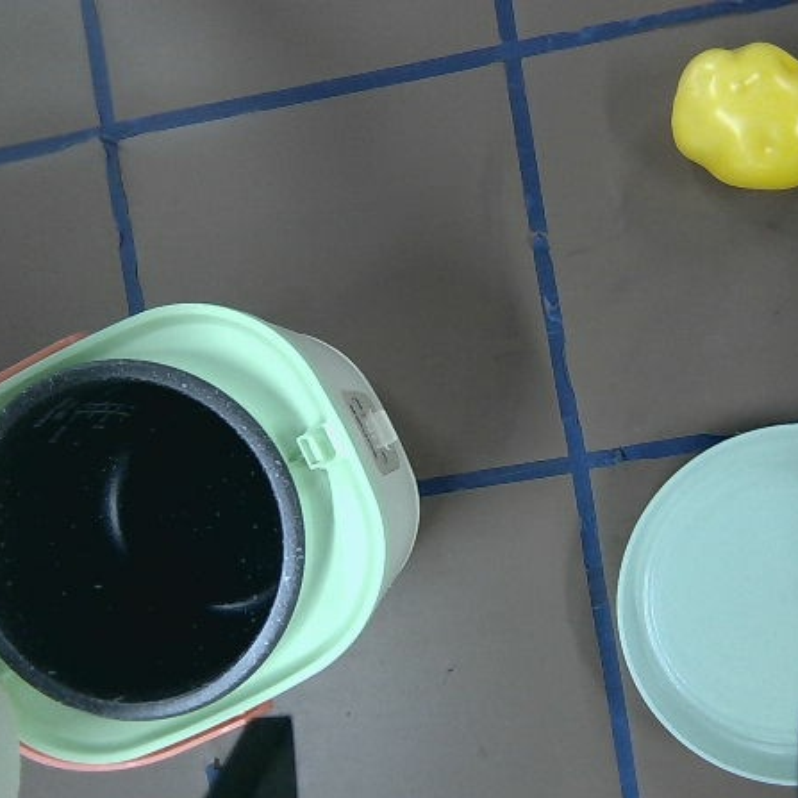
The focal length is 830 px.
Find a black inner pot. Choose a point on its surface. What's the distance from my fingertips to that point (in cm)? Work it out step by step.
Where the fingertips would meet: at (543, 733), depth ~ 16.0 cm
Black inner pot: at (129, 534), depth ~ 42.7 cm
Ahead = object depth - fingertip depth = 42.7 - 16.0 = 26.7 cm
Right of the fingertips ~ -19.6 cm
Down from the fingertips ~ -0.2 cm
Total distance = sqrt(ahead**2 + right**2 + down**2) = sqrt(26.7**2 + (-19.6)**2 + (-0.2)**2) = 33.1 cm
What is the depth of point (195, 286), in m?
0.50
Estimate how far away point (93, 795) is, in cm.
51.4
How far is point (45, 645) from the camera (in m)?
0.34
